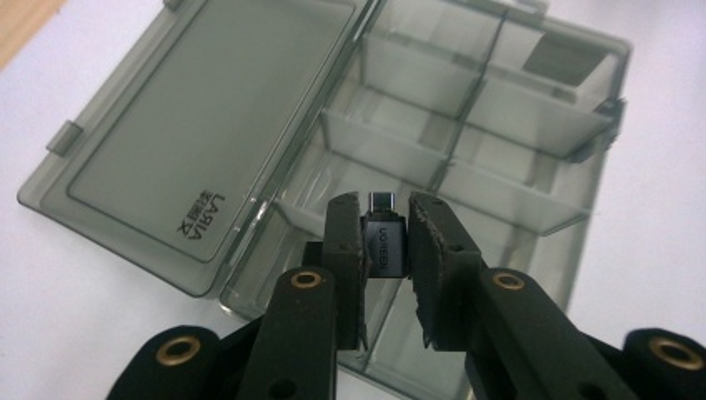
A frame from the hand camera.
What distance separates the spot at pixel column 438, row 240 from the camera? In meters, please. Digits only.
0.078
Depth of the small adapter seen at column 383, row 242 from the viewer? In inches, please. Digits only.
3.7
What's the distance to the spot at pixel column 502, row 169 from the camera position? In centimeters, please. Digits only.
20.1
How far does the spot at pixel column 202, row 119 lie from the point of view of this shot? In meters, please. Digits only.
0.214
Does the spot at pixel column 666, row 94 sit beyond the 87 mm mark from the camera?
yes
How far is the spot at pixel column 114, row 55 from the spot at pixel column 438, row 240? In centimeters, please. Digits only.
25.8
